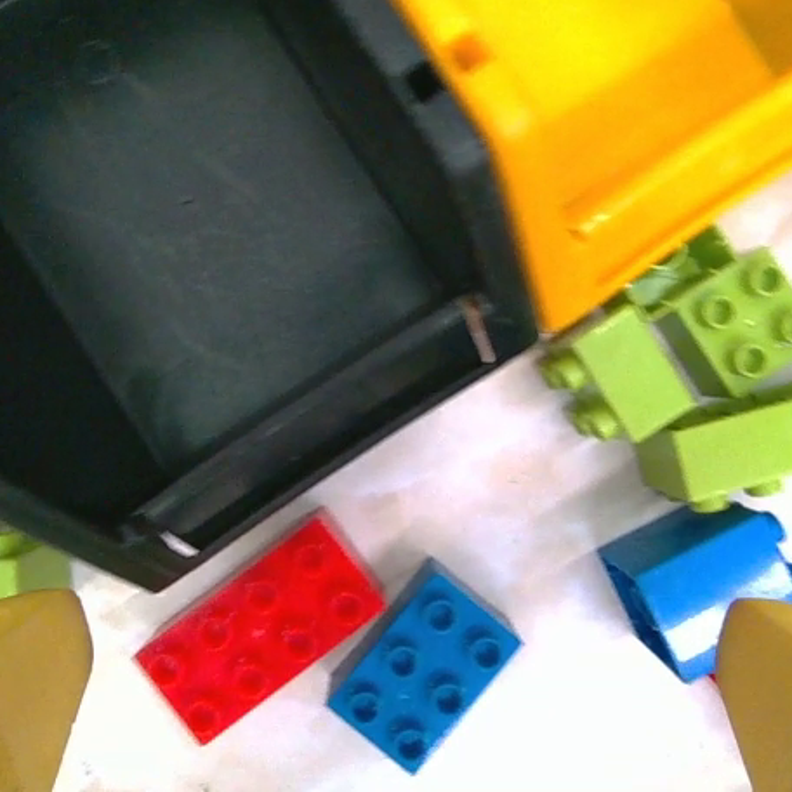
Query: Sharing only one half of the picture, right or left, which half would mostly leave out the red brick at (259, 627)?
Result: right
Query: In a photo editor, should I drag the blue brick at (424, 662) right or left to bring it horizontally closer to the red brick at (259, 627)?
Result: left
